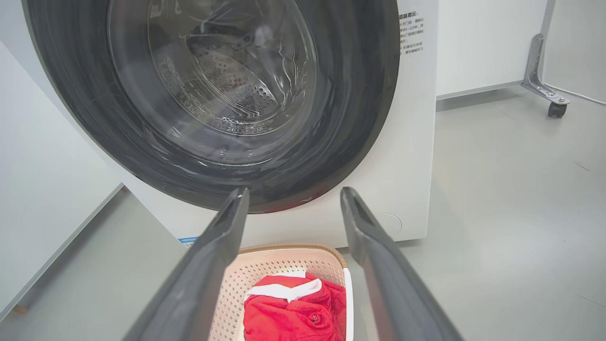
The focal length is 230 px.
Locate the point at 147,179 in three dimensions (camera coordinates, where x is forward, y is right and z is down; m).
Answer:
(0.428, -0.289, -0.019)

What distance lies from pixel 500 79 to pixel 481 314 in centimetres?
87.5

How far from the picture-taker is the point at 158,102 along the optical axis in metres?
0.39

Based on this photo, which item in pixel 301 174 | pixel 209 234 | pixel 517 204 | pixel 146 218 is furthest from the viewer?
pixel 146 218

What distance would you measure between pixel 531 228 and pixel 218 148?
2.229 ft

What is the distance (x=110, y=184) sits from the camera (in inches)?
45.86

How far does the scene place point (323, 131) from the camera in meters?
0.36

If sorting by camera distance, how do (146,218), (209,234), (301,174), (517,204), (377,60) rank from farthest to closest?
(146,218) > (517,204) > (301,174) > (377,60) > (209,234)

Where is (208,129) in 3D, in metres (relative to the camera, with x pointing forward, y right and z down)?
(0.420, -0.171, -0.109)

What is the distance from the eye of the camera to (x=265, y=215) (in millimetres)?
501

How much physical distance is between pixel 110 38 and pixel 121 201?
1267mm

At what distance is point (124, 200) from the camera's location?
1.30 meters

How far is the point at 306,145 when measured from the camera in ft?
1.25

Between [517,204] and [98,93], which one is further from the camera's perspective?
[517,204]

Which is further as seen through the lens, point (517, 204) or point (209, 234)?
point (517, 204)

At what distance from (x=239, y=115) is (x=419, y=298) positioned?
411 mm

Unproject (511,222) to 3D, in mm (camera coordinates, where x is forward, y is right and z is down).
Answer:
(521, 478, 75)

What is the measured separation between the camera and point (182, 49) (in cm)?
35.0

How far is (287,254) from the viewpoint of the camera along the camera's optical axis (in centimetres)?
46.8

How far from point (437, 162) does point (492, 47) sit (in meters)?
0.46

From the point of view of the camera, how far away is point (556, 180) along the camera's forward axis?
22.17 inches

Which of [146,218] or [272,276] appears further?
[146,218]

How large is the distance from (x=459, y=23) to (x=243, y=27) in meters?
0.78
